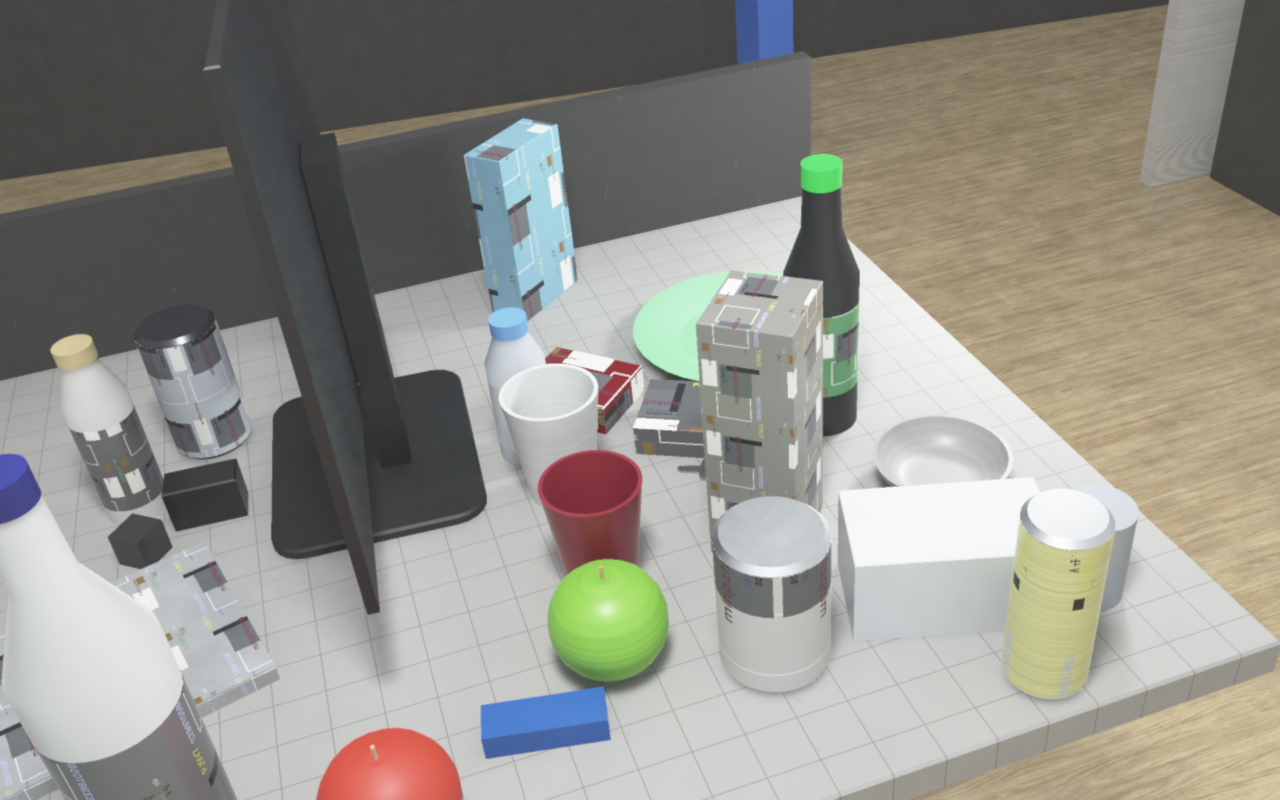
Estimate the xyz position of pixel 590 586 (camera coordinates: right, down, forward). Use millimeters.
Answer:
(-32, 119, 773)

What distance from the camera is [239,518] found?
97.8 cm

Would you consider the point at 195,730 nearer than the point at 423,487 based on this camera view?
Yes

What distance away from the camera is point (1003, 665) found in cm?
77.3

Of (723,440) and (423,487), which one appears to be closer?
(723,440)

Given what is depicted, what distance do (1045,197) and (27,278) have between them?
2.125m

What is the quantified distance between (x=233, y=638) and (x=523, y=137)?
1.745 ft

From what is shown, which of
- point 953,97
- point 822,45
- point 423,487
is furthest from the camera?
point 822,45

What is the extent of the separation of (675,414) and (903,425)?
184mm

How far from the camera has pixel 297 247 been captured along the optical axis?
71.8 cm

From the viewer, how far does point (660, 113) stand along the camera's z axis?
4.126ft

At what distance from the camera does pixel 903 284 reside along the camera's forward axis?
2.393 meters

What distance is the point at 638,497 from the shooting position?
826 millimetres

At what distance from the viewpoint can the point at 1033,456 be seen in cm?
95.6

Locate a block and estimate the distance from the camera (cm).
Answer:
(205, 494), 95.7 cm

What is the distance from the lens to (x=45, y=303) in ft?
3.805

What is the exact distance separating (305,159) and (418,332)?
1.163ft

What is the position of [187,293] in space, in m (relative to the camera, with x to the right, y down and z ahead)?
(-0.450, -0.106, 1.199)
